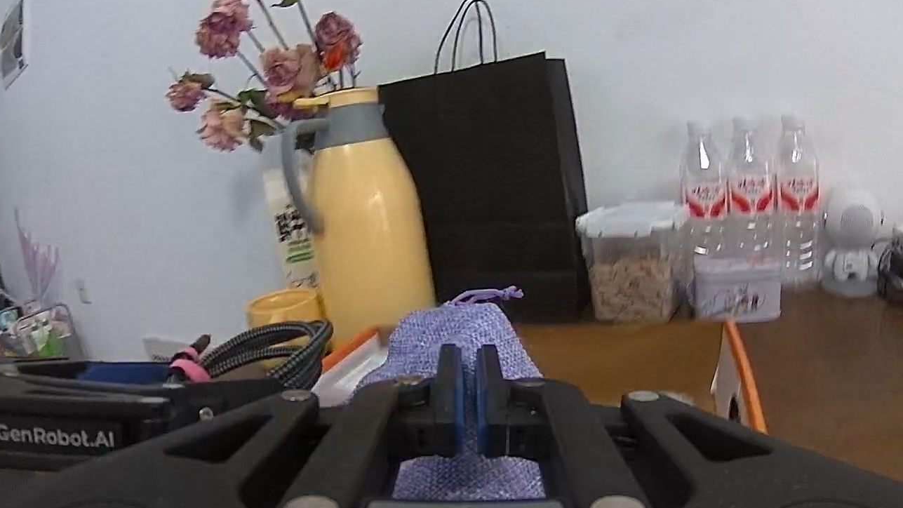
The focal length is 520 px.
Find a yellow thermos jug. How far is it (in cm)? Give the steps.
Position in the image: (358, 206)
Endpoints: (308, 226), (417, 195)
Apparent size = sqrt((417 - 308)^2 + (226 - 195)^2) = 113 px
Physical size ≈ 13.2 cm
Depth = focal length * physical size / apparent size = 520 * 13.2 / 113 = 60.7 cm
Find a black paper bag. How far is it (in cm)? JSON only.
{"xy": [487, 140], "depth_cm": 64.5}
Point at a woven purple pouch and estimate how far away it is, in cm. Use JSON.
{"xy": [467, 476], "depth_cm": 11.3}
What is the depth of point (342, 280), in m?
0.588
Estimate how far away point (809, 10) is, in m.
0.536
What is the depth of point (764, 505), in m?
0.052
